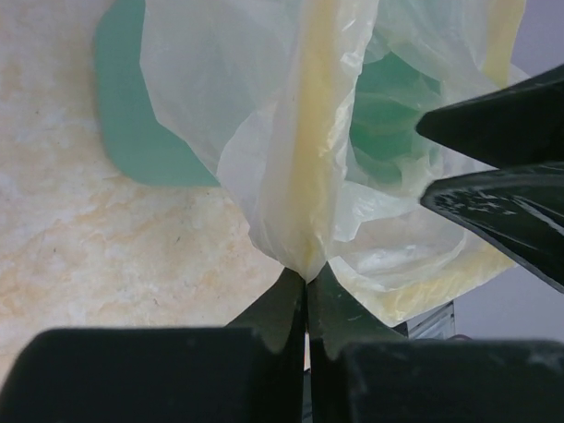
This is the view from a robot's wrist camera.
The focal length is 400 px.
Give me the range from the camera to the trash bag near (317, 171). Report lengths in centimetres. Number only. 11.6
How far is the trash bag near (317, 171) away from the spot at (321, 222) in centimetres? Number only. 1.5
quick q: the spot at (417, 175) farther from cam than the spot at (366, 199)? Yes
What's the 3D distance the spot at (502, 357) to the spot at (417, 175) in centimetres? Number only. 28.1
